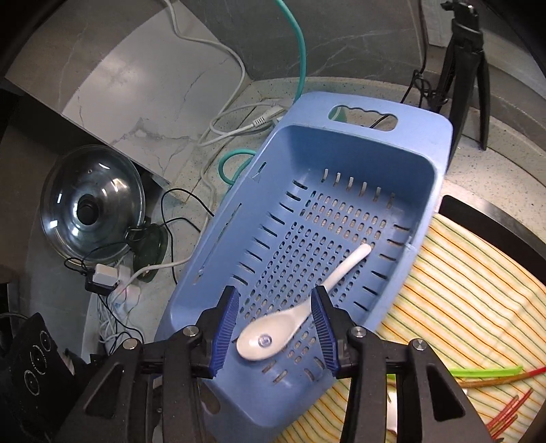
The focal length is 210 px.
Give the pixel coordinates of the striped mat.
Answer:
(471, 300)

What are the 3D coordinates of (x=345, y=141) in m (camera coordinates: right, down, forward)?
(0.068, -0.091, 0.180)

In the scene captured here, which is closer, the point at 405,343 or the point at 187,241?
the point at 405,343

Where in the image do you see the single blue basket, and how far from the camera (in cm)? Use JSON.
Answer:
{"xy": [423, 136], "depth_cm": 13.3}

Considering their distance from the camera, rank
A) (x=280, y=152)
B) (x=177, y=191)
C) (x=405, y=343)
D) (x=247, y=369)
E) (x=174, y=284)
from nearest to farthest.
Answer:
(x=405, y=343) → (x=247, y=369) → (x=280, y=152) → (x=174, y=284) → (x=177, y=191)

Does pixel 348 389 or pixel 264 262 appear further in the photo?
pixel 264 262

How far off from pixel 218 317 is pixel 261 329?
130 mm

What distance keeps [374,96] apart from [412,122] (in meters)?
0.142

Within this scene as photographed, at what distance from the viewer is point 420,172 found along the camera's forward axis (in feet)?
0.471

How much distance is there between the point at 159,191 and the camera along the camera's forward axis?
47.6cm

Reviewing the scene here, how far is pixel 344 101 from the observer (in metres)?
0.186

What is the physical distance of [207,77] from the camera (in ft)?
1.013

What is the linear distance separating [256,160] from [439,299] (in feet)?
0.727

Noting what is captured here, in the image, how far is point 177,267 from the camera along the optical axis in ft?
1.138

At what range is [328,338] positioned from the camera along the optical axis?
0.080 meters

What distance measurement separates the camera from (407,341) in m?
0.133

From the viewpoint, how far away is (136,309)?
0.383 meters

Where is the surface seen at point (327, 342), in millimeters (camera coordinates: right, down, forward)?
(22, 45, 79)

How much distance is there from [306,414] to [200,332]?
16.2cm
